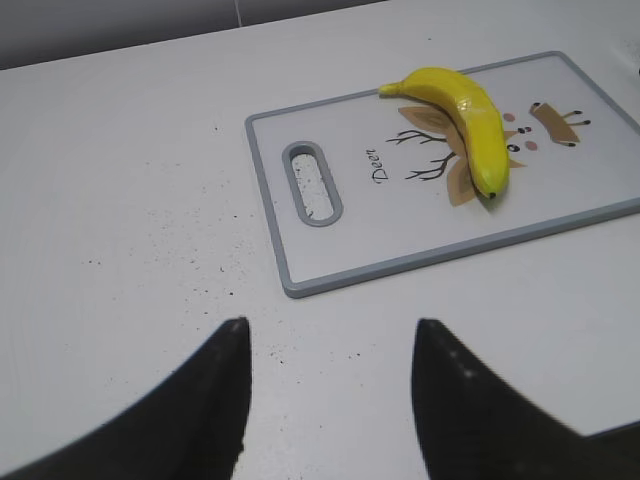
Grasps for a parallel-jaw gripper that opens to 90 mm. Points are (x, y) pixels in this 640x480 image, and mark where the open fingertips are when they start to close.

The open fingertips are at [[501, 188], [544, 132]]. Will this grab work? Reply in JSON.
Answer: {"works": false, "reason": "finger_hits_object"}

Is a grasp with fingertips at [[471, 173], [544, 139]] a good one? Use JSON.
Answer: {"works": false, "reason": "finger_hits_object"}

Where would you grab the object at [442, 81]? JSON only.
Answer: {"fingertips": [[431, 140], [502, 110]]}

